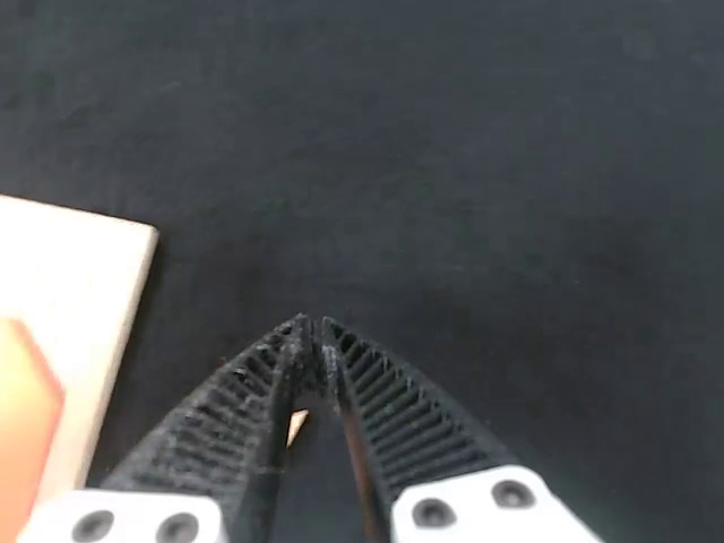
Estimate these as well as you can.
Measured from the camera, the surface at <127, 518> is 7.2 cm away.
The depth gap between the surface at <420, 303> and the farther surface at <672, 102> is 3.4 cm.
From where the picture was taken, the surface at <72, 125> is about 18.5 cm away.
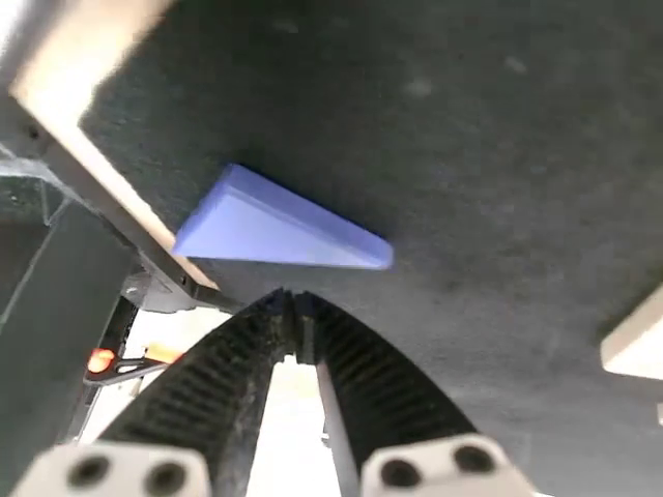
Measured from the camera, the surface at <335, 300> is 16.4 cm away.
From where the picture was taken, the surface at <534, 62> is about 7.1 cm away.
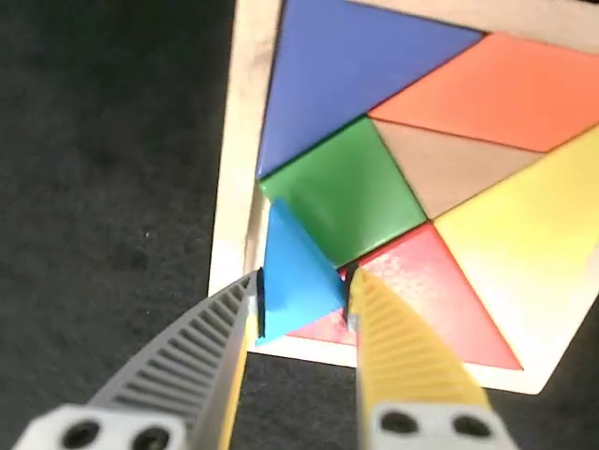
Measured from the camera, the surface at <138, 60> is 11.5 cm away.
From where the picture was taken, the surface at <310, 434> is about 17.4 cm away.
